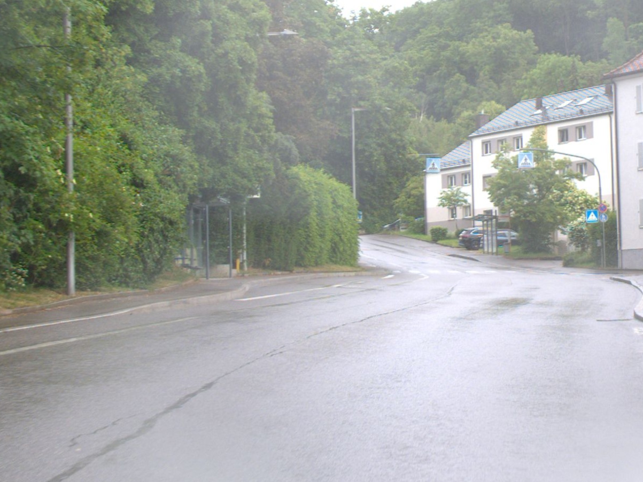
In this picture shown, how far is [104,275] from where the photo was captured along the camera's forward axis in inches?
1310

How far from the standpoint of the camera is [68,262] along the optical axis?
32.6 m

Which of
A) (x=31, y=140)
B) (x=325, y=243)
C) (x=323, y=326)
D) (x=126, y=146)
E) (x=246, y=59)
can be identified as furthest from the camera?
(x=325, y=243)

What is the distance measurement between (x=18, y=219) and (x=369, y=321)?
6419mm

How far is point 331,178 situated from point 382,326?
52.4 metres

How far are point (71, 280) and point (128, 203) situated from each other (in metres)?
1.94

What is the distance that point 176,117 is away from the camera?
4213 cm

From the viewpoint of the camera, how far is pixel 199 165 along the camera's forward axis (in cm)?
3887

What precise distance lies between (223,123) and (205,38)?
2.15 meters

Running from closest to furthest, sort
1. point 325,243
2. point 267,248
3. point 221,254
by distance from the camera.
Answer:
point 221,254 < point 267,248 < point 325,243

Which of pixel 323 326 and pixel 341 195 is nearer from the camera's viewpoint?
pixel 323 326

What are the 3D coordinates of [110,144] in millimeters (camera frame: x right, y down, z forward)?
(-3776, -1715, 32882)

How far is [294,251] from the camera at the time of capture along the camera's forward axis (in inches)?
2673

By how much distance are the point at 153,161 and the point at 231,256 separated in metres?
25.4

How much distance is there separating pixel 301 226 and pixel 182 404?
178ft

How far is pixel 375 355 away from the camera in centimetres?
1952

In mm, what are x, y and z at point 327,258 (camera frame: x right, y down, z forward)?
(260, 736, 76393)

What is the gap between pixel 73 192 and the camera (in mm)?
32275

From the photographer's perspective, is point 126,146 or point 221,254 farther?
point 221,254

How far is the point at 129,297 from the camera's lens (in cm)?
3191

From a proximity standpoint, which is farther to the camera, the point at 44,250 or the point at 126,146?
the point at 126,146

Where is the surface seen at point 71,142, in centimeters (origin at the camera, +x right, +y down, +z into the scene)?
(-421, -164, 3099)

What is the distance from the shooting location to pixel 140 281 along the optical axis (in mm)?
35762
